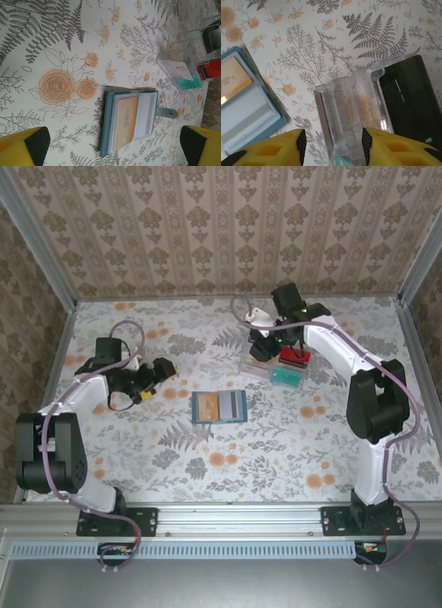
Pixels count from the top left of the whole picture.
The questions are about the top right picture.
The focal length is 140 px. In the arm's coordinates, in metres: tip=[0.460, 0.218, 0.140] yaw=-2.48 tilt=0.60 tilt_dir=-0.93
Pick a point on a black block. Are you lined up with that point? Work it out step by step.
Black block: at (407, 97)
Spot straight below the gripper: (332, 117)
Error right in the image ≈ 0.072 m
Error up in the image ≈ 0.026 m
Image right, in the arm's axes = (cos(yaw), sin(yaw)) = (cos(-2.48), sin(-2.48)) = (-0.789, -0.614)
Image up, in the arm's axes = (-sin(yaw), cos(yaw)) = (0.614, -0.789)
Move = error right * image right + error up * image up = 0.072 * (-0.789, -0.614) + 0.026 * (0.614, -0.789) = (-0.041, -0.065) m
New position = tip + move = (0.460, 0.218) + (-0.041, -0.065) = (0.419, 0.153) m
Distance to move = sqrt((-0.041)^2 + (-0.065)^2) = 0.077 m
Lined up (within 0.02 m)? 0.077 >= 0.02, so no
